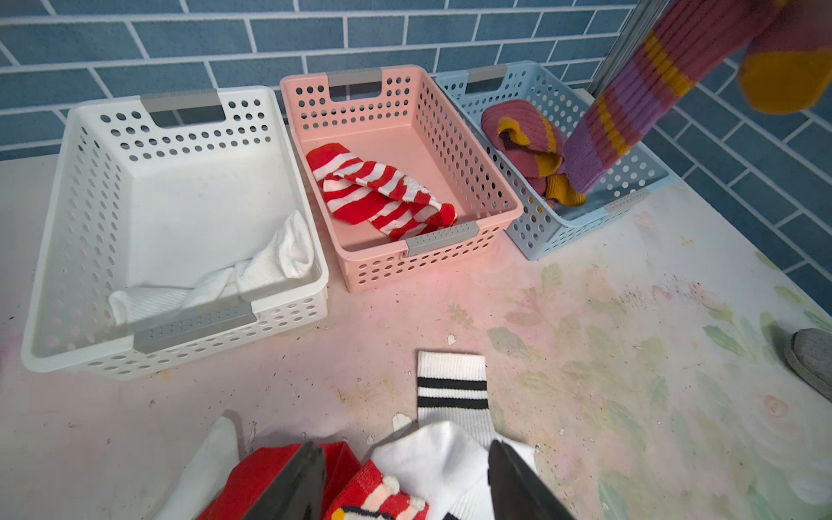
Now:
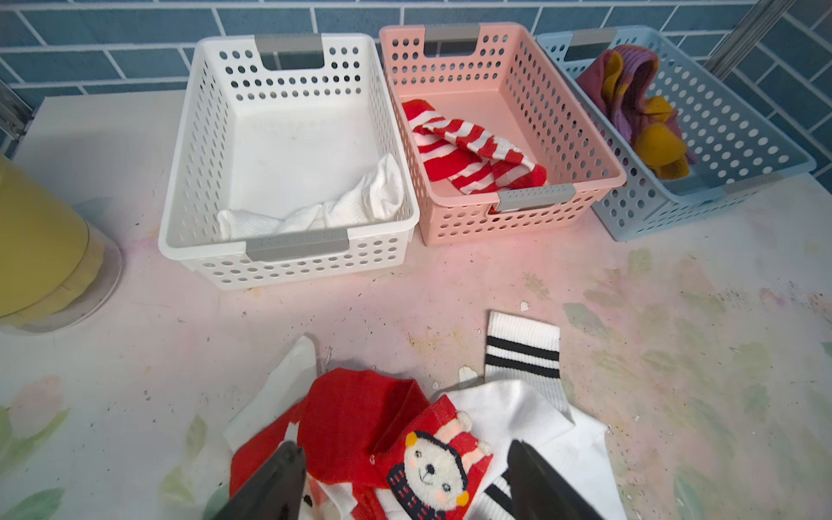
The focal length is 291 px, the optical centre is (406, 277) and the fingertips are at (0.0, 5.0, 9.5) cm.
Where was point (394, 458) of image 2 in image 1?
out of view
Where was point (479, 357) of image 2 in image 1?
[411, 400]
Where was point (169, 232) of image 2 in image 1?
[36, 339]
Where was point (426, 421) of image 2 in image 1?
[352, 494]
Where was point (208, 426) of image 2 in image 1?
out of view
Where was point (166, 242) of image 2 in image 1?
[32, 352]
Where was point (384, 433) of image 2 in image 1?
[313, 512]
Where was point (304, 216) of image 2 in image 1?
[213, 283]
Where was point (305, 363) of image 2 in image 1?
[224, 449]
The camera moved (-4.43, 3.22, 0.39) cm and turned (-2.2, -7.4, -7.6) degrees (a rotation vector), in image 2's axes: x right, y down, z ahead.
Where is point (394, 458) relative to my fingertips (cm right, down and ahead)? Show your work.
Match in image 1: out of view, so can't triangulate
Depth ≈ 20.3 cm
Right of the camera ≈ -0.8 cm
Down from the camera ≈ 11.7 cm
From the fingertips = (right, down, depth) − fingertips = (-0.8, 11.7, 20.3) − (0.0, 5.0, 9.5) = (-0.8, 6.7, 10.8) cm
Between the fingers? no
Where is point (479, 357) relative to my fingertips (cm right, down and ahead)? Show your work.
Match in image 1: (411, 400)
Lens distortion: small
With the camera's turn undone = (411, 400) rotated by (2.2, 7.4, 7.6) degrees = (433, 390)
Disparity in x = 433 − 479 = -46 px
Pixels from centre = 433 − 406 = 27 px
Depth = (focal length × move right − pixels from centre × move ahead) / disparity = (291 × (-4.43) − 27 × 0.39) / (-46) = (-1289.13 − 10.53) / (-46) = -1299.66 / (-46) = 28.3 cm
Right of the camera ≈ 7.1 cm
Down from the camera ≈ 7.2 cm
From the fingertips = (right, down, depth) − fingertips = (7.1, 7.2, 28.3) − (0.0, 5.0, 9.5) = (7.1, 2.2, 18.8) cm
Between the fingers? no
